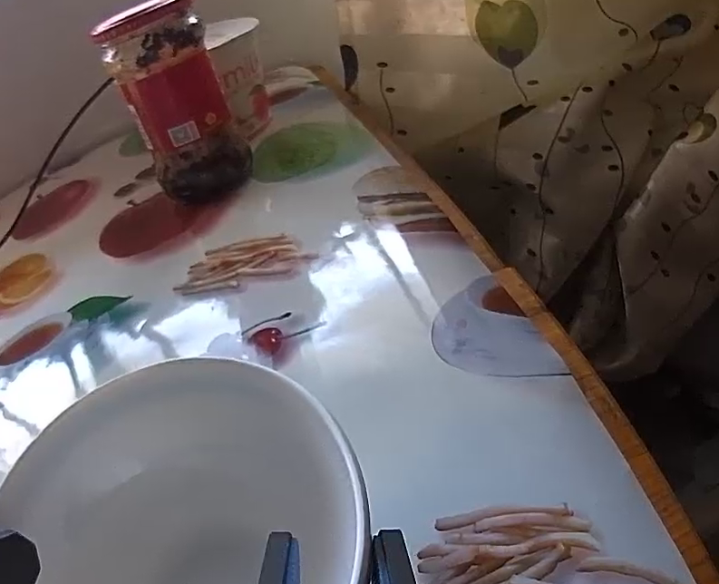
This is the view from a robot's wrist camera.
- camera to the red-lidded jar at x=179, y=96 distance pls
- Depth: 12.2 inches.
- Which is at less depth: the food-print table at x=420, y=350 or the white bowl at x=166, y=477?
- The white bowl is nearer.
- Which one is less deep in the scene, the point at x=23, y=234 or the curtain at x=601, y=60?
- That's the curtain at x=601, y=60.
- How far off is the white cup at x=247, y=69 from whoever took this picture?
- 15.4 inches.
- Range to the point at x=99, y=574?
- 5.3 inches, roughly.
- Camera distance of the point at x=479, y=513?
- Approximately 6.3 inches.
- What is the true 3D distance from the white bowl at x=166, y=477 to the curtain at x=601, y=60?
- The distance is about 15.0 inches.
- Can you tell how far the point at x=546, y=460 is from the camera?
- The point at x=546, y=460 sits about 6.6 inches away.
